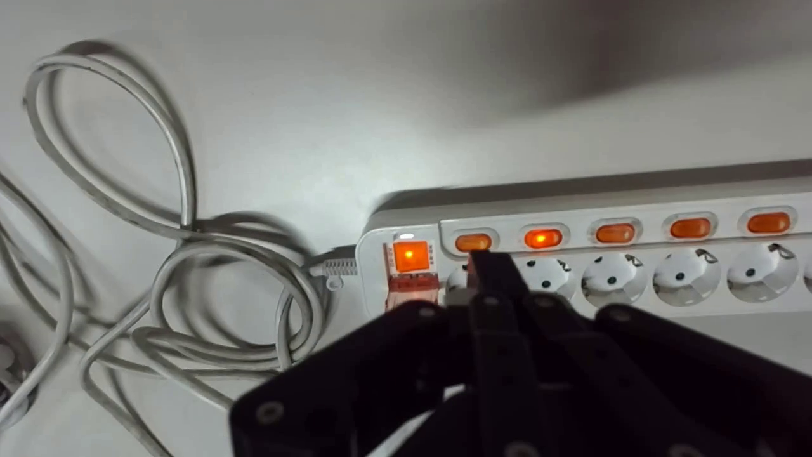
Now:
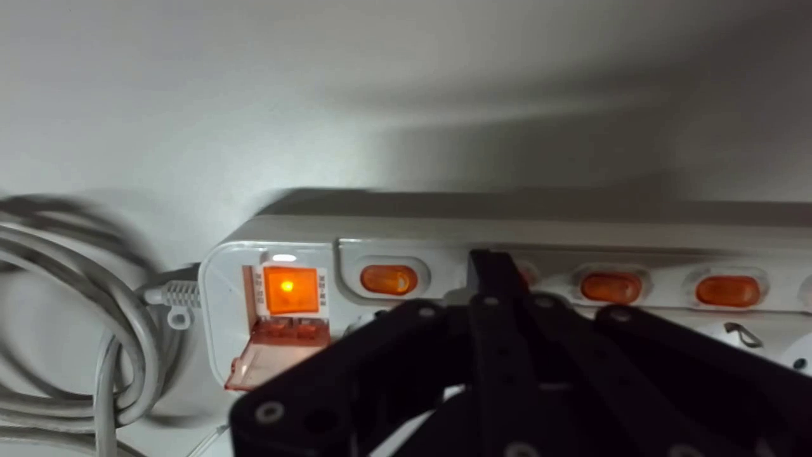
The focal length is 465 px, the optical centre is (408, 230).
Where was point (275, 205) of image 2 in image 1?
[388, 203]
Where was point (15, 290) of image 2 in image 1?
[217, 276]
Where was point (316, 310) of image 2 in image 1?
[427, 267]
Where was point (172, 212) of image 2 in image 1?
[320, 215]
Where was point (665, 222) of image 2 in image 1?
[652, 187]
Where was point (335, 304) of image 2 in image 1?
[440, 262]
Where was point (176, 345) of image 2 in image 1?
[326, 302]
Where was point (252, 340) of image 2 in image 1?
[390, 290]
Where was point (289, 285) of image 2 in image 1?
[410, 253]
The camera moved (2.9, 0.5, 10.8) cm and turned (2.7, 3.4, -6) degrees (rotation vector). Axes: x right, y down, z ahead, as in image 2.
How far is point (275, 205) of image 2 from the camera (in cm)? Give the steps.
In image 1: (388, 203)
Lens distortion: small
With the camera's turn undone = (388, 203) rotated by (-2.7, -3.4, 6) degrees = (362, 221)
Shift in x = 362 - 275 = 87 px
Pixels from centre = 362 - 408 = -46 px
Depth = (focal length × move right - pixels from centre × move ahead) / shift = (465 × 2.9 - (-46) × 10.8) / 87 = (1348.5 - (-496.8)) / 87 = 1845.3 / 87 = 21.2 cm
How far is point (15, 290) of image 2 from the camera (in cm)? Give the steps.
In image 1: (217, 276)
Lens distortion: small
With the camera's turn undone = (217, 276) rotated by (-2.7, -3.4, 6) degrees = (178, 277)
Shift in x = 178 - 15 = 163 px
Pixels from centre = 178 - 408 = -230 px
Depth = (focal length × move right - pixels from centre × move ahead) / shift = (465 × 2.9 - (-230) × 10.8) / 163 = (1348.5 - (-2484)) / 163 = 3832.5 / 163 = 23.5 cm
